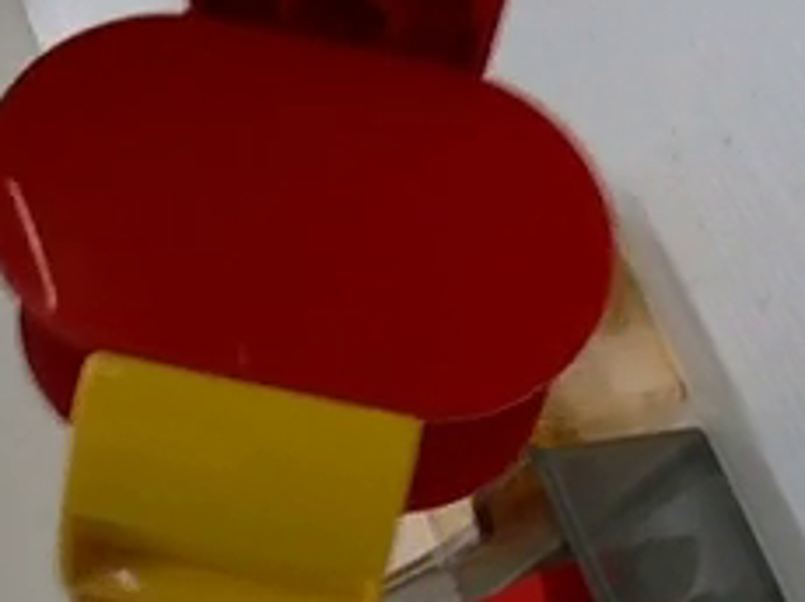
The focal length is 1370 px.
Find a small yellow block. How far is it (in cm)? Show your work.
Position in the image: (232, 509)
Edge pixels: (69, 492), (387, 561)
Span in the image = √((387 − 69)² + (561 − 492)²) = 325 px
Real span ≈ 3.1 cm
Depth = focal length × real span / span in the image = 1370 × 3.1 / 325 = 13.1 cm
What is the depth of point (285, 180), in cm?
13.3
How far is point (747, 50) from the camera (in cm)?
36.4
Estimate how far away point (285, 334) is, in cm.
13.0
